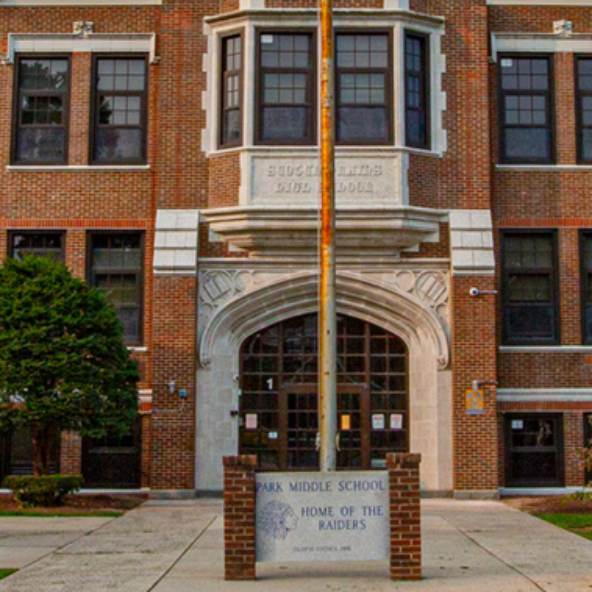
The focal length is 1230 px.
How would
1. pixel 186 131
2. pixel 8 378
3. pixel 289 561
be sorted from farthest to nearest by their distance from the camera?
1. pixel 186 131
2. pixel 8 378
3. pixel 289 561

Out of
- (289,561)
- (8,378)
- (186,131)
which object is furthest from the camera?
(186,131)

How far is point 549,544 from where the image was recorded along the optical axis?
16.0 meters

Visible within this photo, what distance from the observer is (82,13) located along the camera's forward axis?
2623cm

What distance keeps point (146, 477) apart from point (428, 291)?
6728mm

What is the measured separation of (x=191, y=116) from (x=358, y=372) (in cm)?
617

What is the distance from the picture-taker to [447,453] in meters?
24.1

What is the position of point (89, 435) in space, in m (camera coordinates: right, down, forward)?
(-3.54, 2.38, 21.30)

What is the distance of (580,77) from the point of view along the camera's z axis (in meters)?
26.1

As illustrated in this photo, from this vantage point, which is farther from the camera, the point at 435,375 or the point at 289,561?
the point at 435,375

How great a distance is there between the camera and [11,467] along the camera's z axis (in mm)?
25293

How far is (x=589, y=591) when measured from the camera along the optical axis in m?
11.8

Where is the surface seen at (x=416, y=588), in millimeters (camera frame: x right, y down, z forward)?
(1161, 2812, 11909)

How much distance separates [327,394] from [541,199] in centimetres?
1250

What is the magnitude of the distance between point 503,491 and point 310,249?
20.6 feet

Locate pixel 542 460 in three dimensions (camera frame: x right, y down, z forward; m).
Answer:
(5.07, 3.36, 25.20)

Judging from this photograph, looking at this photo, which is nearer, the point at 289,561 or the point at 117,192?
the point at 289,561

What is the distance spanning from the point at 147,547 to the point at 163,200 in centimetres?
1031

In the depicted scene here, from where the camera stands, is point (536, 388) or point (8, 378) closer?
point (8, 378)

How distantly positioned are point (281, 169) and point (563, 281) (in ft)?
21.3

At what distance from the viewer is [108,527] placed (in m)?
18.4

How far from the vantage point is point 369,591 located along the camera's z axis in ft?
38.6

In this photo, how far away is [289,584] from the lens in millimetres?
12204
